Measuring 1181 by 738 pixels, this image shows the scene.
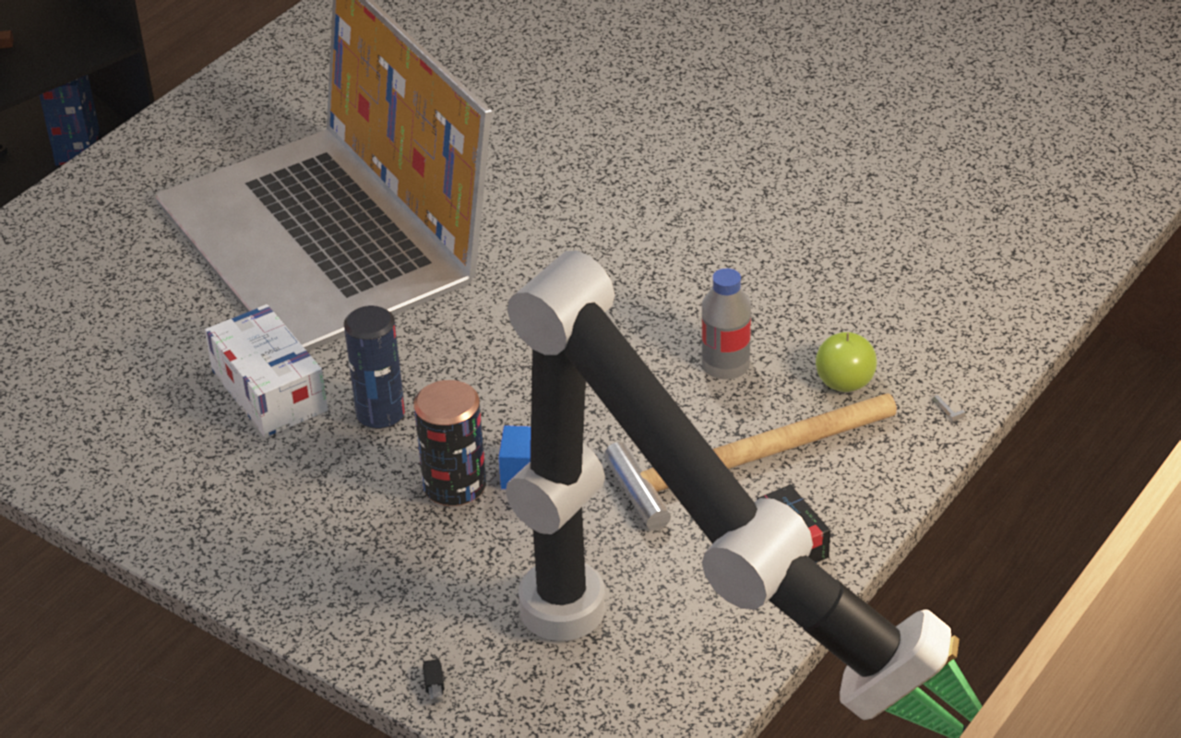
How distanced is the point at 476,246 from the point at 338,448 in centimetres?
31.2

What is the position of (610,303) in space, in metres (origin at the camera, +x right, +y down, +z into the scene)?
(0.017, -0.056, 1.931)

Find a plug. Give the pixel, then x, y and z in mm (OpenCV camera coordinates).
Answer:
(434, 680), at (-147, 293, 2117)

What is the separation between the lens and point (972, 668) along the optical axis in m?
2.925

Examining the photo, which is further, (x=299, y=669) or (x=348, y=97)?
(x=348, y=97)

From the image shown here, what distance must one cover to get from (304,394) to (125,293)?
0.322 meters

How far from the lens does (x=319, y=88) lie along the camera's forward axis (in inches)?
113.65

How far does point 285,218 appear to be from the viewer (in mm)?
2661

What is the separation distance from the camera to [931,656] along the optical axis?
1832 millimetres

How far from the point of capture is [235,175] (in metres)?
2.730

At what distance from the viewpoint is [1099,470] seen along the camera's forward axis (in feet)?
10.476

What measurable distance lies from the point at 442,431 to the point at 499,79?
0.785m

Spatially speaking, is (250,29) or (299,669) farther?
(250,29)

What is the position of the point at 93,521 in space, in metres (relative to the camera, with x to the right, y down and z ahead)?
(-0.510, 0.157, 2.308)

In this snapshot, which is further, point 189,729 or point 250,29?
point 250,29

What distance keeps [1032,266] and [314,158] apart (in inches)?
34.40

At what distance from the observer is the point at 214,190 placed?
270.9 cm

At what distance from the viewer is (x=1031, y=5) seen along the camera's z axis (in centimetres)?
298.1

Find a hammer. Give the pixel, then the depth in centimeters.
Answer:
(741, 452), 232.4 centimeters
